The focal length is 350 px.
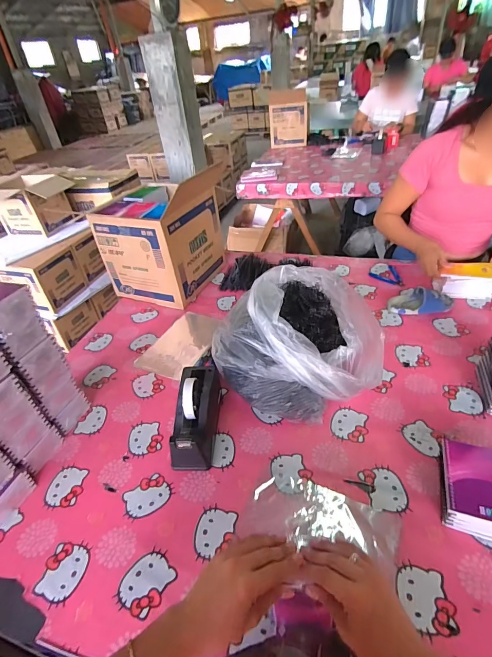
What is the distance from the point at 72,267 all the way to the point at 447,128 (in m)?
2.13

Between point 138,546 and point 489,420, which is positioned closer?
point 138,546

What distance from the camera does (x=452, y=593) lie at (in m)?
0.51

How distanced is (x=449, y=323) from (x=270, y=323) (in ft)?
1.84

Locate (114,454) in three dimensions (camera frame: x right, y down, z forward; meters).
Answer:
(-0.281, 0.269, 0.746)

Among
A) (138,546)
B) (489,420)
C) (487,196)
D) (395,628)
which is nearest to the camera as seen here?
(395,628)

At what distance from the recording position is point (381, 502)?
0.62m

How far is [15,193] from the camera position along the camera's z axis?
2.27 meters

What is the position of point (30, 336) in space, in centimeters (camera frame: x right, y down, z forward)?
(-42.3, 1.7, 68.4)

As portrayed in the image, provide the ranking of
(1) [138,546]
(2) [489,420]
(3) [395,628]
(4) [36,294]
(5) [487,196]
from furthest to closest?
1. (4) [36,294]
2. (5) [487,196]
3. (2) [489,420]
4. (1) [138,546]
5. (3) [395,628]

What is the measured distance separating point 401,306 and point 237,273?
0.53 metres

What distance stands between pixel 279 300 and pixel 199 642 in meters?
0.56

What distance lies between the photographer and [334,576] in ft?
1.29

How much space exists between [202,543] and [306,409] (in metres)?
0.32

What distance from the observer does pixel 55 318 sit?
219.5 cm

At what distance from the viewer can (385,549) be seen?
559 mm

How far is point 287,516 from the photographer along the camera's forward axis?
613 mm

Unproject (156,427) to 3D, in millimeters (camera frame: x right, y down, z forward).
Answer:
(-204, 226, 794)

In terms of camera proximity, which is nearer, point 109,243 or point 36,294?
point 109,243

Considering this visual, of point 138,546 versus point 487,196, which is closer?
point 138,546

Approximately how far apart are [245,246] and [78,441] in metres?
2.16

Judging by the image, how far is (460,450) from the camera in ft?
2.05

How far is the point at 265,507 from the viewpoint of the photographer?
63.2 cm
